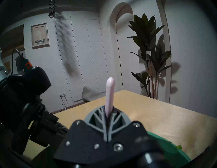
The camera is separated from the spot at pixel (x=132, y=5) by 1.23 m.
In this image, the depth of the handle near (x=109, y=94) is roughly 0.09 m.
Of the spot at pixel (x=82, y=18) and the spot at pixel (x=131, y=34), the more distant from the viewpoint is the spot at pixel (x=82, y=18).
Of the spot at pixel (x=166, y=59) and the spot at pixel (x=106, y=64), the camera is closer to the spot at pixel (x=166, y=59).
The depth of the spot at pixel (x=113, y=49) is 2.09 m.
